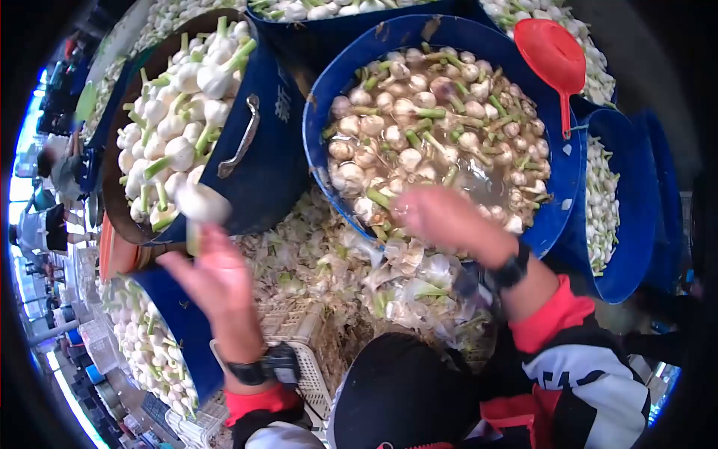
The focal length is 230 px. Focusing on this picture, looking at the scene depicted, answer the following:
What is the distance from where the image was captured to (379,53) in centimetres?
42.0

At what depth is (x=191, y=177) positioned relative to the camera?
28.9 centimetres

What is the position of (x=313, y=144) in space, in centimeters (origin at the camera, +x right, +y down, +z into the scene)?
(-8.8, -16.4, 42.6)

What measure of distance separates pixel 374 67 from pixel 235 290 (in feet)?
1.673

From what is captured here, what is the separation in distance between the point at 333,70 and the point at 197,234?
37.1 centimetres

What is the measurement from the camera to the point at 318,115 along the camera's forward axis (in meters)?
0.415

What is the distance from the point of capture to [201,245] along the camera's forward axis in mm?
230

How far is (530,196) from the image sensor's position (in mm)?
435

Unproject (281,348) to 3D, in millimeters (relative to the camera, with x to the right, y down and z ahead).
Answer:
(-92, 145, 237)

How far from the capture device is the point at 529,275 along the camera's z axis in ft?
0.661

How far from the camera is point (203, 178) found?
27.5 centimetres

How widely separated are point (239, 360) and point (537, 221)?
0.628m

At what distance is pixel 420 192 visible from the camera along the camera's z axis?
25.6 centimetres

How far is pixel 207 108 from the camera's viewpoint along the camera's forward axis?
0.908ft

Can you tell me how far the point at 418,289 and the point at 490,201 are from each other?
27.8 cm

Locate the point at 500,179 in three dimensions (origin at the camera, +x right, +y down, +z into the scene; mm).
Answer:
(322, -109, 439)
